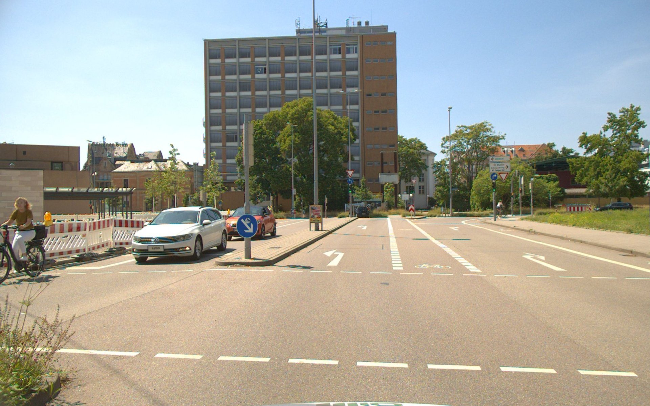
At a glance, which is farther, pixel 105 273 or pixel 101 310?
pixel 105 273

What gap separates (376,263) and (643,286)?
603 cm

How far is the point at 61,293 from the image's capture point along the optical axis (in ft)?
32.8

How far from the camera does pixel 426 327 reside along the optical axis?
679 cm

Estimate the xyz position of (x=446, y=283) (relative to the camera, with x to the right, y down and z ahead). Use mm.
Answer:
(2279, 1572, 10754)

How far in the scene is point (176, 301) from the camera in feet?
28.4

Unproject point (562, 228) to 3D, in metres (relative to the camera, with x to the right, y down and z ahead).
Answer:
(12.74, 1.53, 30.03)

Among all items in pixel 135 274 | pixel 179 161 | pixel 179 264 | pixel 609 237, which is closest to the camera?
pixel 135 274

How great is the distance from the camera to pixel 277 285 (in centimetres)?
1056

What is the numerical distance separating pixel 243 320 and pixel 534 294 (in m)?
5.21

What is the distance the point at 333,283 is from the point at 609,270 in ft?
22.8

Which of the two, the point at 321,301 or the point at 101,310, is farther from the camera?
the point at 321,301

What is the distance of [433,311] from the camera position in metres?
7.97

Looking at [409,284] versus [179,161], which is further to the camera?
[179,161]

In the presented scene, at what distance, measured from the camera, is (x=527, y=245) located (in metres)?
20.5

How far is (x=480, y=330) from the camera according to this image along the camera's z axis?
22.3 feet

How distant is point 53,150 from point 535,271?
2083 inches

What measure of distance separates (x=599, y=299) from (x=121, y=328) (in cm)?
742

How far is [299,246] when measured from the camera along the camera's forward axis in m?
18.3

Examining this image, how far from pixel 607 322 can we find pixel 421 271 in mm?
5514

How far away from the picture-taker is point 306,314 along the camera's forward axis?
7760mm

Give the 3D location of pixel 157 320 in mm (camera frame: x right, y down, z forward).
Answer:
(-2302, 1528, 7268)

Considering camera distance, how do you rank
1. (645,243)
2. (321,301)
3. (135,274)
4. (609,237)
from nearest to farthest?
(321,301) → (135,274) → (645,243) → (609,237)
